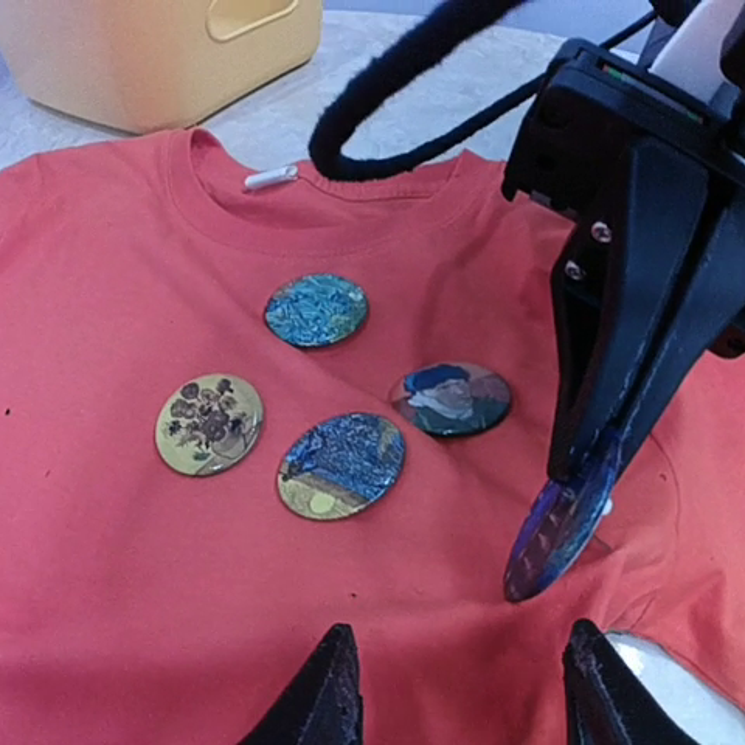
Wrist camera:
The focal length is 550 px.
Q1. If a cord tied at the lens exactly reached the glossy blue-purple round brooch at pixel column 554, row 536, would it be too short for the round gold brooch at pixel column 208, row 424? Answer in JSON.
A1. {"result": "yes"}

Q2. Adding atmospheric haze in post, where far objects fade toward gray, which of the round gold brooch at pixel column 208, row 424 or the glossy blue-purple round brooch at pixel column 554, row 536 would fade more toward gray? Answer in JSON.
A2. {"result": "the round gold brooch"}

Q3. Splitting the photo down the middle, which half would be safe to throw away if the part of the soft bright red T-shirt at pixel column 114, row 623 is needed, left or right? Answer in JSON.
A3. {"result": "right"}

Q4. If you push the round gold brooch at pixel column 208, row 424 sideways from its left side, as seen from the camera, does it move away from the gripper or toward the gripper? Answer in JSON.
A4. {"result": "toward the gripper"}

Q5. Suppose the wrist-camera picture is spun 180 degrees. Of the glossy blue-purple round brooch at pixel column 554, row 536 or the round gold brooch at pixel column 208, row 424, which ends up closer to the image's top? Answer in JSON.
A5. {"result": "the glossy blue-purple round brooch"}

